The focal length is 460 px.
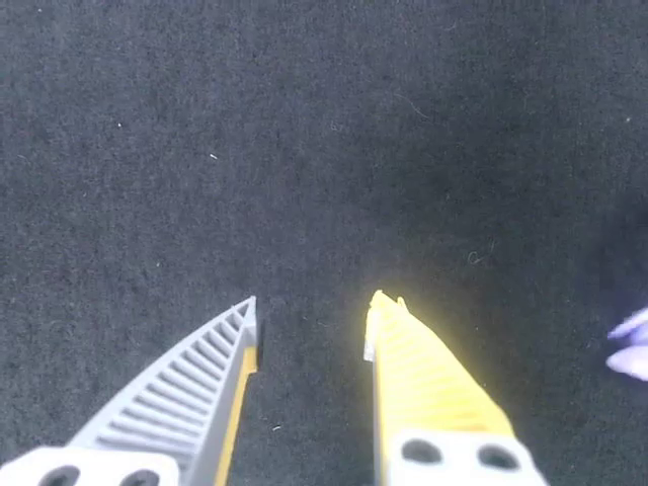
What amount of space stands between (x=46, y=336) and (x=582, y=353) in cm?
27.6

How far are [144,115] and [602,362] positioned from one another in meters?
0.270

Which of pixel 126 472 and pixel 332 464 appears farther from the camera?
pixel 332 464

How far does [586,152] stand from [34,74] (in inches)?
10.80

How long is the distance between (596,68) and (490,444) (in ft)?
0.758

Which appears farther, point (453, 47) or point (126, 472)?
point (453, 47)

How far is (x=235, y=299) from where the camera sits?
9.15 inches

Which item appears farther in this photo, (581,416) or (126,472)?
(581,416)

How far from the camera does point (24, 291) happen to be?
0.224 meters

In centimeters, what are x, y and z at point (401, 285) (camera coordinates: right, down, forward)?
(4.6, 2.5, 23.8)

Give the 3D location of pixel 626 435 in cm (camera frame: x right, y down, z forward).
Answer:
(17.5, 11.1, 25.5)

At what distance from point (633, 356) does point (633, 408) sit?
0.110ft

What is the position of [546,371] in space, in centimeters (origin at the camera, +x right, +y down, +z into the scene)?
(12.5, 7.2, 24.7)

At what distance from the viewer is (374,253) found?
23.6 cm

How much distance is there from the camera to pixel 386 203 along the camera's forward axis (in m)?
0.234

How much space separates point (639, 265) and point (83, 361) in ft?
0.959

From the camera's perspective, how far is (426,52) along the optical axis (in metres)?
0.228

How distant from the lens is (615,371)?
0.250 m

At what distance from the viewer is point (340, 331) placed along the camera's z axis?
0.781ft

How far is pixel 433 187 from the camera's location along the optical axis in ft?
0.770

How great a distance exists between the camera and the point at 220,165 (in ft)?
0.741
